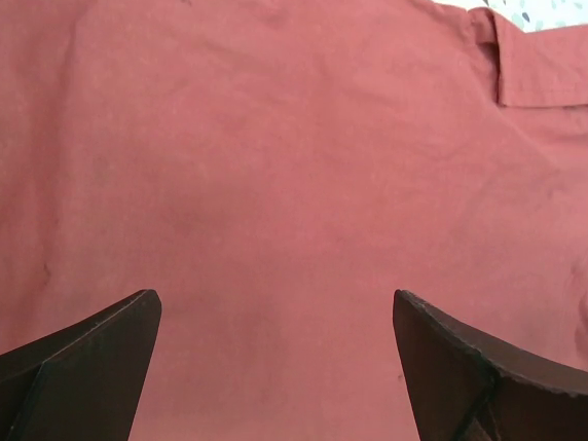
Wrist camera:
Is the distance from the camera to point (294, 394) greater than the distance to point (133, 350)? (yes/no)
Yes
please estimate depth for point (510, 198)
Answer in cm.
36.5 cm
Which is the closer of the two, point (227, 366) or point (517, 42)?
Point (227, 366)
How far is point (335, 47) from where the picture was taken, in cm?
30.7 cm
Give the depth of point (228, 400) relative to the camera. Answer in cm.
26.6 cm
